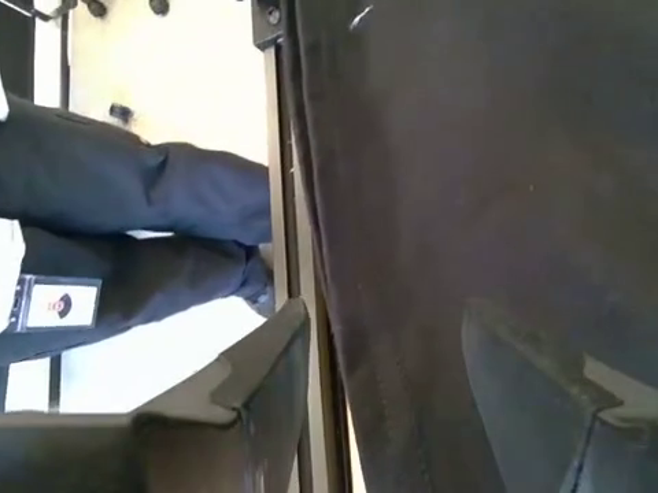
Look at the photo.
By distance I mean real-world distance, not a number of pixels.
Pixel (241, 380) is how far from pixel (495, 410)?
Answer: Roughly 5.4cm.
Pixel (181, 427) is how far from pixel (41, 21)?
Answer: Roughly 245.1cm.
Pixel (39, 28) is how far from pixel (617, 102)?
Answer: Roughly 241.6cm.
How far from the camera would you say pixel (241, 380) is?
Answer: Somewhere near 6.6cm.
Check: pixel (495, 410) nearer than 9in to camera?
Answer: Yep
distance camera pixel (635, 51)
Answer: It's roughly 12.2cm from the lens.
